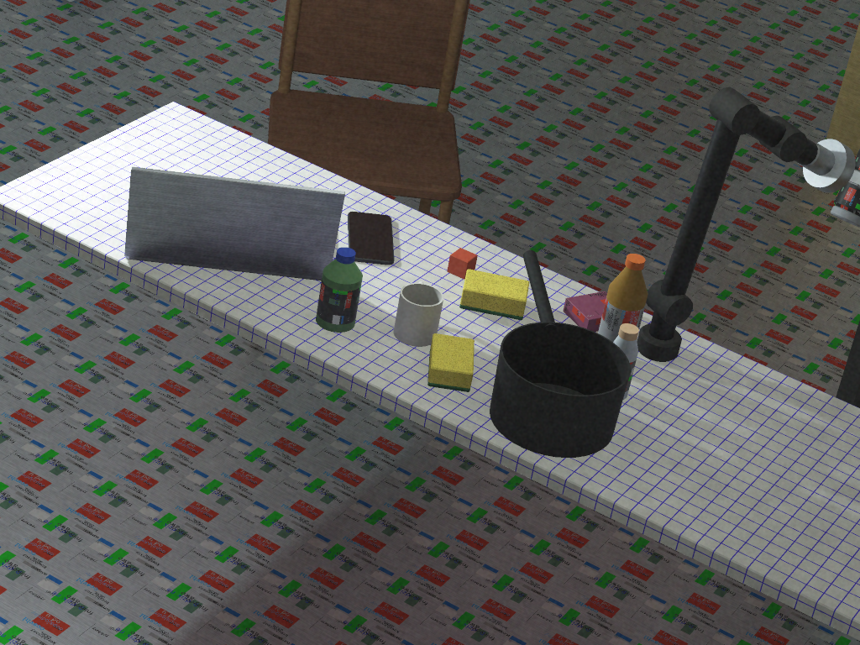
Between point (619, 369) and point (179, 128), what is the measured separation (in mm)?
1061

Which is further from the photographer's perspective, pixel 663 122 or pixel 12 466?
pixel 663 122

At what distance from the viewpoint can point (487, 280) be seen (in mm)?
3530

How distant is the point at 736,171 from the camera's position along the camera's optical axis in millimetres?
6101

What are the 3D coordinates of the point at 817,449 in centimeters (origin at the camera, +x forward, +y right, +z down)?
(332.5, 60.4, 19.8)

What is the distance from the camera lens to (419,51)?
5014mm

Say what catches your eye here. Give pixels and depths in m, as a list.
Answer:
- mug [418, 314]: 3.364 m
- pot [558, 370]: 3.344 m

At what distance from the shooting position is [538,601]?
4.33 m

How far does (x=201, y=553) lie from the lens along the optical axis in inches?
168.90

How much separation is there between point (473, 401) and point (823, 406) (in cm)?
58.5

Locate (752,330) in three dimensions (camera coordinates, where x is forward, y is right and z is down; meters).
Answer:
(5.365, 0.812, 0.020)

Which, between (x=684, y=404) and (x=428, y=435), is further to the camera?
(x=428, y=435)

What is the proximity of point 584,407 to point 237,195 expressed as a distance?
65.7 cm

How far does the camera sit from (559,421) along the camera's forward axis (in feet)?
10.37

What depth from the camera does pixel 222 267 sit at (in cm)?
349.7

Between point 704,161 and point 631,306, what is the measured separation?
9.96 inches

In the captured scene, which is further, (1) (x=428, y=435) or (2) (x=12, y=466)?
(1) (x=428, y=435)

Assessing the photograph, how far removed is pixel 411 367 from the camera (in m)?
3.34
